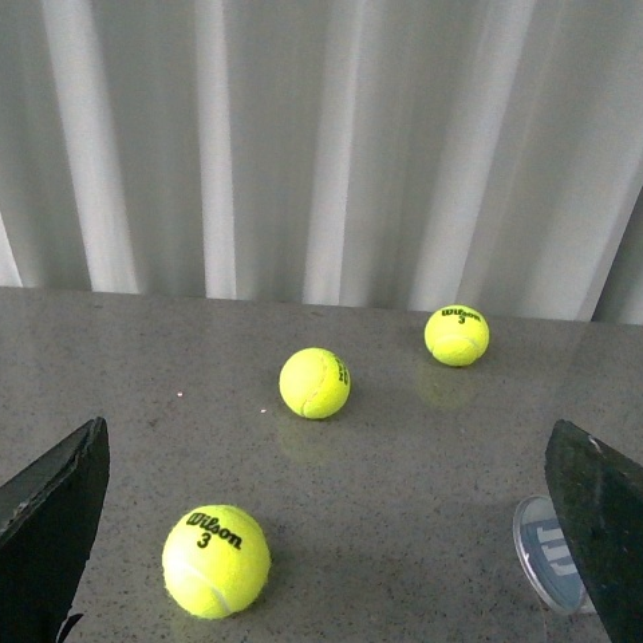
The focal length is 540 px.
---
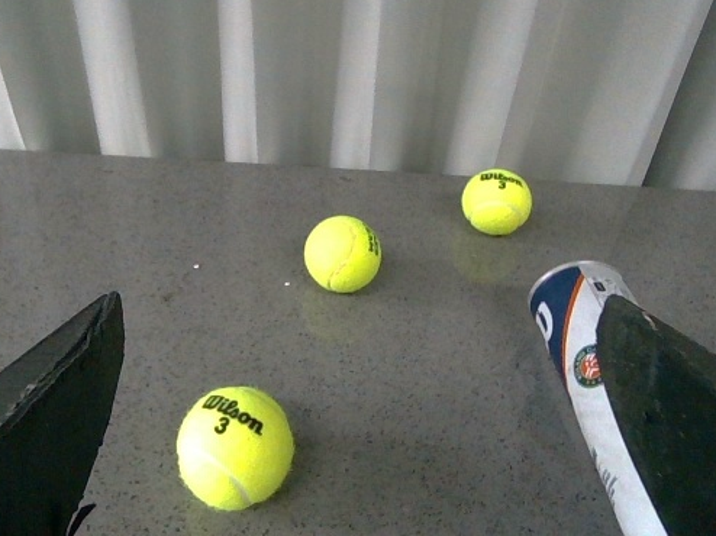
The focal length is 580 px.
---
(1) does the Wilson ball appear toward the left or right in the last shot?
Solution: left
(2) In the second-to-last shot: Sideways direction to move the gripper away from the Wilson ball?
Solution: right
